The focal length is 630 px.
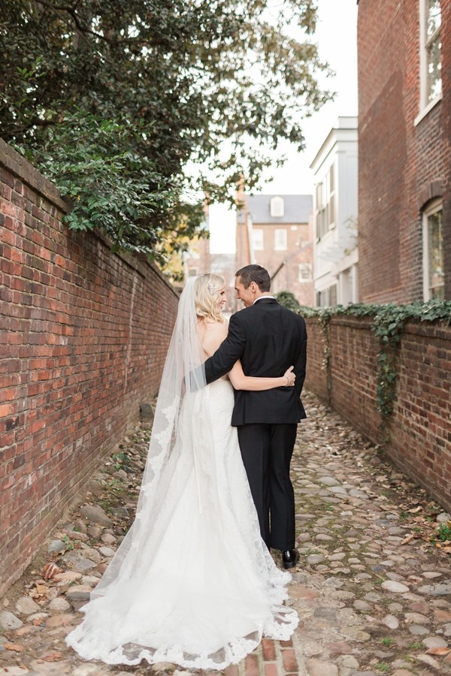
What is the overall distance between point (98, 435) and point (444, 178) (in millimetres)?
6519

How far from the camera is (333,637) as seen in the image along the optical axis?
133 inches

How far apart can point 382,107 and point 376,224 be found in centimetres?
242

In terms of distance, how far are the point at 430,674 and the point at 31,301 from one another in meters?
2.99

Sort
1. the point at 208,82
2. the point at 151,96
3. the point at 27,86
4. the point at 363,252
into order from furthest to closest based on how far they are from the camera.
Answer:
the point at 363,252 > the point at 208,82 > the point at 151,96 > the point at 27,86

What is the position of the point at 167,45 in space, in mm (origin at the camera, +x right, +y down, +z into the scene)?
(-768, -3912, 8414)

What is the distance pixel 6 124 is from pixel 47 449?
3.97m

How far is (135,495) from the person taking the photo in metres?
6.09

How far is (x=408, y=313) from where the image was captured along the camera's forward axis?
6.59 meters

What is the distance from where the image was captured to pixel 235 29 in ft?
28.8

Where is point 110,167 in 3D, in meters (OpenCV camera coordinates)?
(-0.91, -1.35, 4.99)

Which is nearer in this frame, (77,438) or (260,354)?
(260,354)

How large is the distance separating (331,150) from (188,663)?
2018 centimetres

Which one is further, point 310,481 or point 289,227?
point 289,227

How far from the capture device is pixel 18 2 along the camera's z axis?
7.45 metres

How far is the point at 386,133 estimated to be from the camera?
505 inches

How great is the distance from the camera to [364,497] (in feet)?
20.8

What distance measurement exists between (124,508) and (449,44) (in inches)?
308

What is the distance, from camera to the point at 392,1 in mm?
12188

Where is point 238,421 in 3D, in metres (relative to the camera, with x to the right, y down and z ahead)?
(0.09, 0.57, 4.30)

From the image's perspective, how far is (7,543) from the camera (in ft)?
11.7

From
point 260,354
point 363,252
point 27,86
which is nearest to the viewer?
point 260,354

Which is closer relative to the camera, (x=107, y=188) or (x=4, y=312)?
(x=4, y=312)
